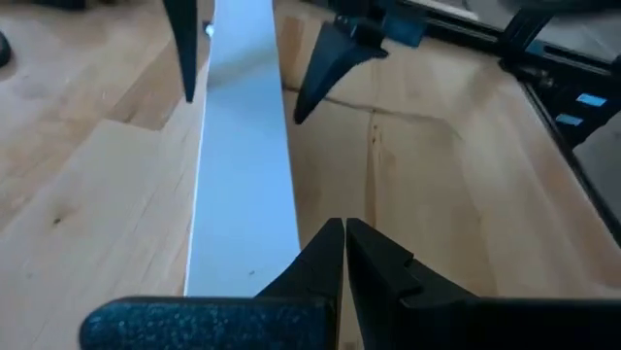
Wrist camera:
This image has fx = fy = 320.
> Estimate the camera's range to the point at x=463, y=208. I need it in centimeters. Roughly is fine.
27 centimeters
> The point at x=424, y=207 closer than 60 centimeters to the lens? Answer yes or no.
yes
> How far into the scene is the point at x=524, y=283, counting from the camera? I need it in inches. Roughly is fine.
9 inches
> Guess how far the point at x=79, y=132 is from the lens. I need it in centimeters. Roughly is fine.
23 centimeters
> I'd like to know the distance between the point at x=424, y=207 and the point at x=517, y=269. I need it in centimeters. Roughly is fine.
8 centimeters
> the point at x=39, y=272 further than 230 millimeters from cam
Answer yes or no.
no
